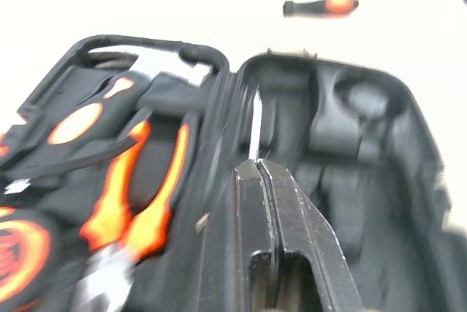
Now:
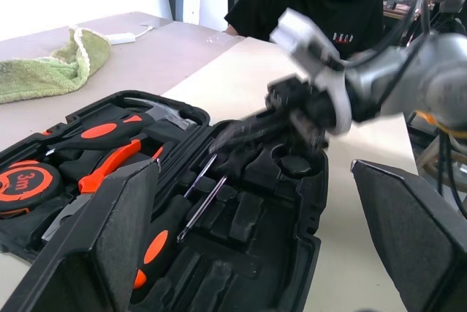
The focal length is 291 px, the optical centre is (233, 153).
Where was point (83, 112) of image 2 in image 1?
[39, 95]
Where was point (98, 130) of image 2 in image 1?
[75, 124]
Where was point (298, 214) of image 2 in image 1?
[413, 188]
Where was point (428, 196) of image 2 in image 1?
on the gripper
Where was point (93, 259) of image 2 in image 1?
on the gripper
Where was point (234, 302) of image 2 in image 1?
out of view
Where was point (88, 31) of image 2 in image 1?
out of view
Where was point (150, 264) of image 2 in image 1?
out of view
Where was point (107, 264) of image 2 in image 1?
on the gripper
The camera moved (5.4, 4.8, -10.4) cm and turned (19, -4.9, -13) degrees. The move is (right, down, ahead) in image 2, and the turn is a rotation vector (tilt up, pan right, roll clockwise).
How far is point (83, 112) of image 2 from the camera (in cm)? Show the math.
Same point in image 1: (39, 95)
Lens distortion: small
Without the rotation = (39, 95) rotated by (-19, 4.9, 13) degrees = (84, 156)
Shift in y = 156 - 112 = 44 px
Pixels from centre = 156 - 153 = 3 px
Depth = (focal length * move down - pixels from centre * move ahead) / shift = (291 * 4.8 - 3 * (-10.4)) / 44 = (1396.8 - (-31.2)) / 44 = 1428 / 44 = 32.5 cm
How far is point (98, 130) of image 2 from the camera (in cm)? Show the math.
Same point in image 1: (75, 124)
Lens distortion: small
Without the rotation = (75, 124) rotated by (-19, 4.9, 13) degrees = (105, 189)
Shift in y = 189 - 130 = 59 px
Pixels from centre = 189 - 153 = 36 px
Depth = (focal length * move down - pixels from centre * move ahead) / shift = (291 * 4.8 - 36 * (-10.4)) / 59 = (1396.8 - (-374.4)) / 59 = 1771.2 / 59 = 30.0 cm
